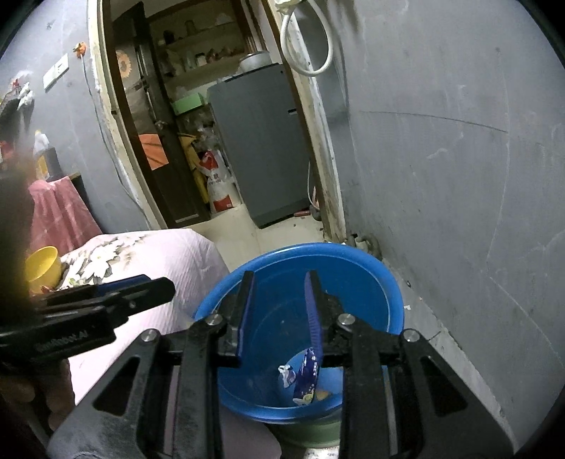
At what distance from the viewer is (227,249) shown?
1.24 m

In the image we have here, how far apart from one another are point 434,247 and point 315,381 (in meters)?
0.46

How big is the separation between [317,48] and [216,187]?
126.9 cm

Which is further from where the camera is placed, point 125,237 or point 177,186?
point 177,186

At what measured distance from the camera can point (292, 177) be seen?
3.885ft

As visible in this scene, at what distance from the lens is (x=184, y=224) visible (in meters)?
1.64

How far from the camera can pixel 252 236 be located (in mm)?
1278

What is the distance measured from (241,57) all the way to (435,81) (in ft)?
6.11

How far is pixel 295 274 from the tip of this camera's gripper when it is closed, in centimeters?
24.6

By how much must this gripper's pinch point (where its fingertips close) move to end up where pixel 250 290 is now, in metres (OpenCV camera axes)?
(-0.014, -0.004, -0.027)

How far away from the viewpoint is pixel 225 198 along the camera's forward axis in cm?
167.1

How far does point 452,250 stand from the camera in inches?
16.17

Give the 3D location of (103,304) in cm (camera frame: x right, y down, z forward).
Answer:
(-9.6, 4.4, 8.4)

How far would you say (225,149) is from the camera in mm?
1062

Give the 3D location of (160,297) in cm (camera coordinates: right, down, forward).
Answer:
(-8.3, 5.1, 13.1)

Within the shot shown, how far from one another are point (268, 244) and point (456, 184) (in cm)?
94.3

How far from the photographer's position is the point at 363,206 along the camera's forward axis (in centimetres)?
86.4

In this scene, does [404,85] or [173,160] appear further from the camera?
[173,160]

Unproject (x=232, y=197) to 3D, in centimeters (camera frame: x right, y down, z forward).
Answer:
(-36.3, -21.5, 169.5)

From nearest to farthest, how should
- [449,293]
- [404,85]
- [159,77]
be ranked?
[404,85]
[449,293]
[159,77]

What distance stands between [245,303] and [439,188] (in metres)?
0.52

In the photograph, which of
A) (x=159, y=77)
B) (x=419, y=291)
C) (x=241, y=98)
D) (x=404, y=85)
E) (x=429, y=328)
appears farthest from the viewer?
(x=159, y=77)

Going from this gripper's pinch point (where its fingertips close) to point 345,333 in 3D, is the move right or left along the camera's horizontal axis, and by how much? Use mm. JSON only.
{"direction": "right", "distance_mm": 24}

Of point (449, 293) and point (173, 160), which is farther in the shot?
point (173, 160)

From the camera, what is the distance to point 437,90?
0.944ft

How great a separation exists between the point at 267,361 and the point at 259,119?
1.03 metres

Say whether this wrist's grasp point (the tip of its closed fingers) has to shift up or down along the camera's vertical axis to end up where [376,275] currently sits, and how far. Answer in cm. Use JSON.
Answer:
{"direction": "down", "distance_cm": 2.9}
